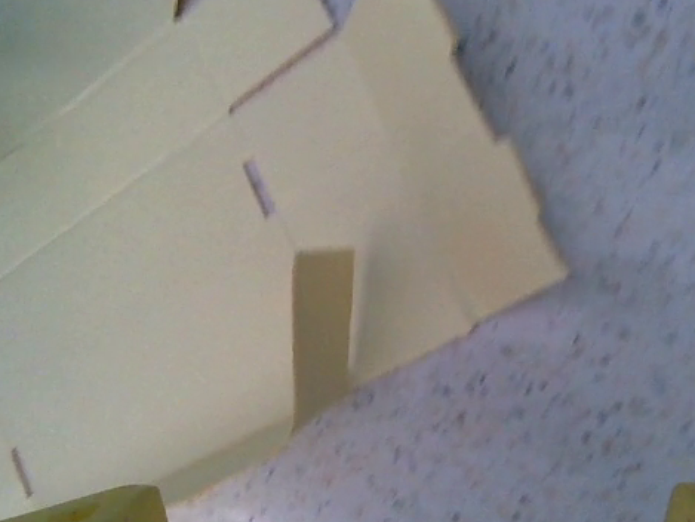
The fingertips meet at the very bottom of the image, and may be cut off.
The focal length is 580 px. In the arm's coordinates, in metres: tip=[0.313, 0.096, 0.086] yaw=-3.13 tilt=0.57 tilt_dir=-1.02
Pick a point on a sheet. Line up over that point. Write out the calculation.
Sheet: at (137, 292)
Spot straight below the gripper: (497, 425)
Error right in the image ≈ -0.130 m
Error up in the image ≈ 0.041 m
Image right, in the arm's axes = (cos(yaw), sin(yaw)) = (cos(-3.13), sin(-3.13)) = (-1.000, -0.012)
Image up, in the arm's axes = (-sin(yaw), cos(yaw)) = (0.012, -1.000)
Move = error right × image right + error up × image up = -0.130 × (-1.000, -0.012) + 0.041 × (0.012, -1.000) = (0.130, -0.039) m
Goal = tip + move = (0.313, 0.096) + (0.130, -0.039) = (0.443, 0.057) m
Length of the move = √(0.130² + (-0.039)²) = 0.136 m
Lined up already (within 0.02 m)? 0.136 ≥ 0.02, so no
